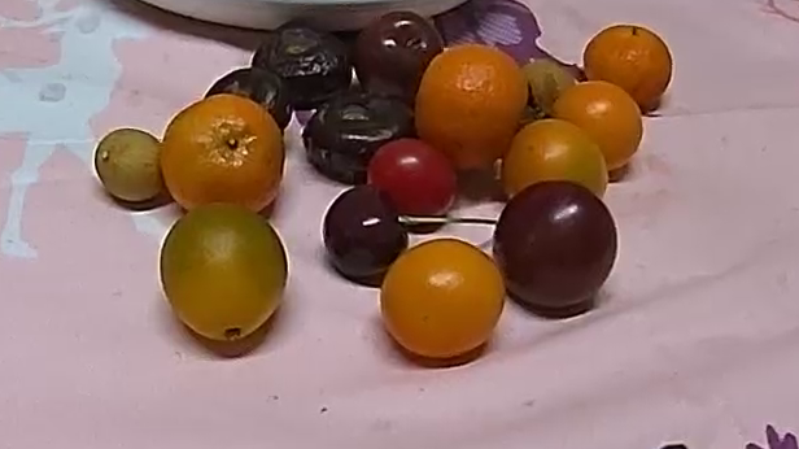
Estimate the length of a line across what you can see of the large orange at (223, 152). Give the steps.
Physical size ~ 4.1 cm
Edges: (162, 151), (284, 153)
Size in the image = sqrt((284 - 162)**2 + (153 - 151)**2) = 122 px
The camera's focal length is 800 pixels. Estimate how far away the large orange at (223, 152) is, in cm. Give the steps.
Distance = focal length * physical size / size in the image = 800 * 4.1 / 122 = 26.9 cm
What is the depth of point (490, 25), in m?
0.415
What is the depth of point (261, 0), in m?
0.349
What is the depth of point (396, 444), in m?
0.204
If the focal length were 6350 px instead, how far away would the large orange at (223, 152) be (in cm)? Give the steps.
Distance = focal length * physical size / size in the image = 6350 * 4.1 / 122 = 213.4 cm
